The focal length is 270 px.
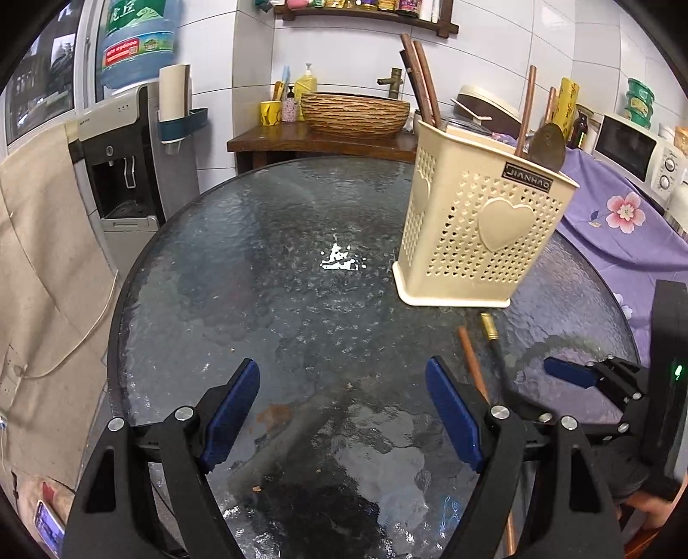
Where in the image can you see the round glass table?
(267, 301)

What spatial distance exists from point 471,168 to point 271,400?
20.9cm

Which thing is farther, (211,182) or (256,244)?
(211,182)

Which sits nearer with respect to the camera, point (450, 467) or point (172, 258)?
point (450, 467)

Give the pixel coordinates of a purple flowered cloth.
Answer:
(619, 224)

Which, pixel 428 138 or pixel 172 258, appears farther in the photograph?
pixel 172 258

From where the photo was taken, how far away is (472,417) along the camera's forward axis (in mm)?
71

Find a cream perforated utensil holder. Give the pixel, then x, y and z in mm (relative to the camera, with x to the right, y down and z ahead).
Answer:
[477, 224], at (103, -50, 180)

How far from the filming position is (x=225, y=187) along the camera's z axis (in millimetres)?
411

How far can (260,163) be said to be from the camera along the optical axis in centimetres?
77.1

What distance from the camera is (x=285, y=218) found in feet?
1.123

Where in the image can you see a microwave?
[637, 155]

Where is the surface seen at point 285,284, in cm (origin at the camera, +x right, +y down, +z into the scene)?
(-5.6, -0.5, 25.2)

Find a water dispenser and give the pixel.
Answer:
(125, 172)

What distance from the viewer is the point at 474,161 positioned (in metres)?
0.144

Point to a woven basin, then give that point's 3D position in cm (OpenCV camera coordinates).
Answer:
(353,113), at (2.9, -52.6, 66.2)

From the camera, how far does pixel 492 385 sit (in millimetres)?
188

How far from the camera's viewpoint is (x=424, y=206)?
0.622 ft

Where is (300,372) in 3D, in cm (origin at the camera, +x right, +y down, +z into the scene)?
(-3.2, 6.1, 18.8)

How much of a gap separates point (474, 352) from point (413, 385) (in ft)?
0.231

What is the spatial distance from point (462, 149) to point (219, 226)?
0.300 m

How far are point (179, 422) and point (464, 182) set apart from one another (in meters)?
0.200

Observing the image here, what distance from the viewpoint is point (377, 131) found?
0.730 m
